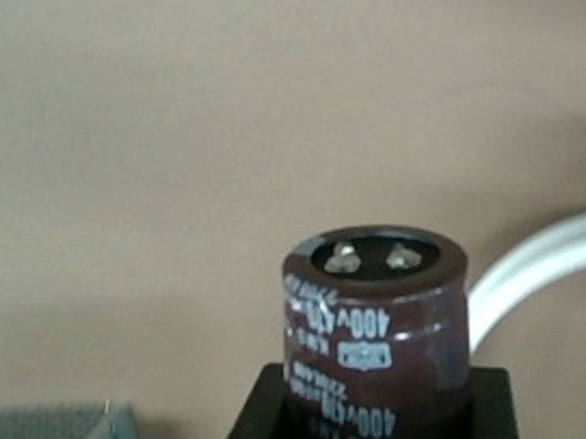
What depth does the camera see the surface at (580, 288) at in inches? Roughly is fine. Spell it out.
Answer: twelve inches
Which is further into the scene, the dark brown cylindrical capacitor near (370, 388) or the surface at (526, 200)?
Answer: the surface at (526, 200)
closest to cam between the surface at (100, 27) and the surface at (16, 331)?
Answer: the surface at (100, 27)
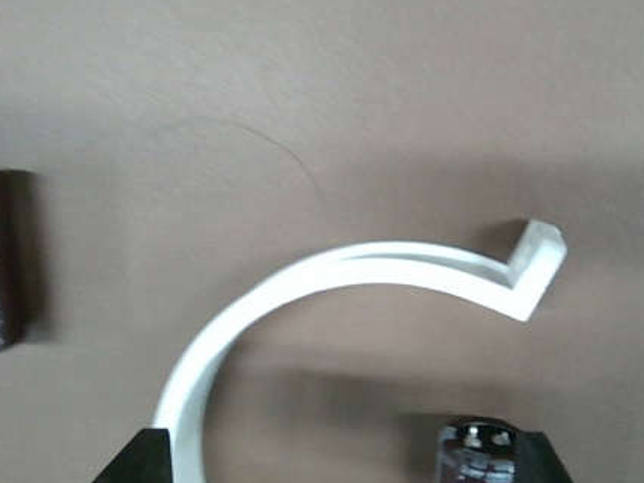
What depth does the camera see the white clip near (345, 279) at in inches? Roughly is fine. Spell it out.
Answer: seven inches
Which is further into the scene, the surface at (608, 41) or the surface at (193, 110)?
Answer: the surface at (193, 110)
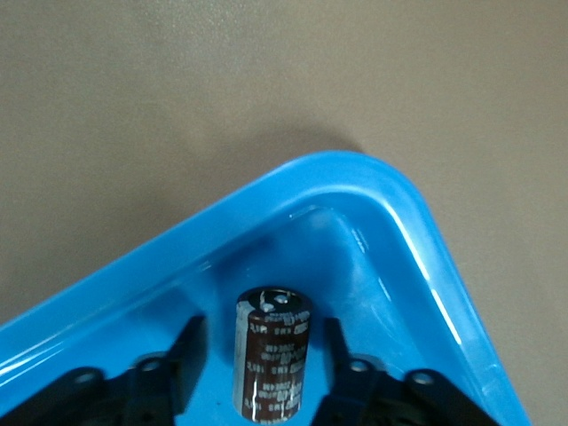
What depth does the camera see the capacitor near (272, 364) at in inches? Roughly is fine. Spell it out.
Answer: five inches
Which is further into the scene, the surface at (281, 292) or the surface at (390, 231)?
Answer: the surface at (281, 292)
